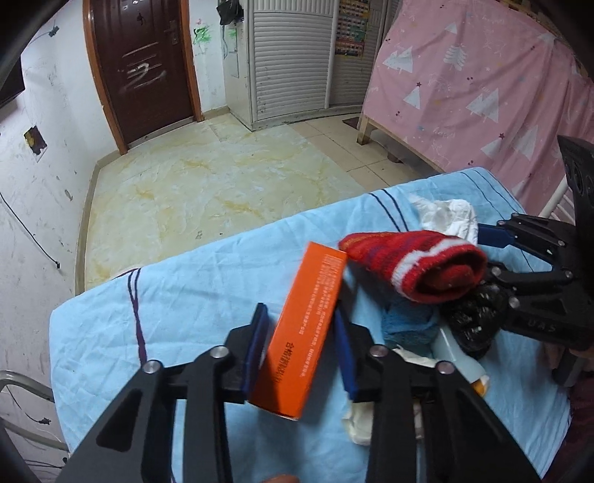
[INFO] deeper object, the tiled floor near (207, 193) vs the spot at pixel (199, 340): The tiled floor near (207, 193).
[INFO] the spot at pixel (183, 335) to the blue cloth near (408, 323) straight line: 126 millimeters.
[INFO] straight-line distance the rolled red striped sock near (419, 267) to the pale plastic container near (460, 356): 67 millimeters.
[INFO] distance camera to the blue cloth near (408, 323): 106 millimeters.
[INFO] dist the blue bedsheet near (178, 304) to the long orange box near (307, 327): 82 millimeters.
